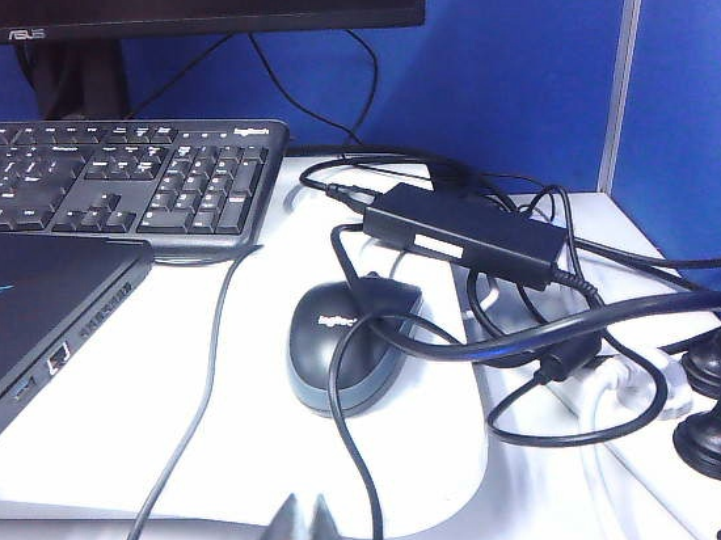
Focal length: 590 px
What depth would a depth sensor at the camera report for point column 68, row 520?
0.251 m.
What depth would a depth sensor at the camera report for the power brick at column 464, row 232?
0.389 m.
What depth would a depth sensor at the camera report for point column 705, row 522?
0.258 m.
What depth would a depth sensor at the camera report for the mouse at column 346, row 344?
0.255 m.
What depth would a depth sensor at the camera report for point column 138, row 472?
0.247 m.
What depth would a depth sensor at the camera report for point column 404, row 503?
0.231 m.
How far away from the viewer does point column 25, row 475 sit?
0.247 m.
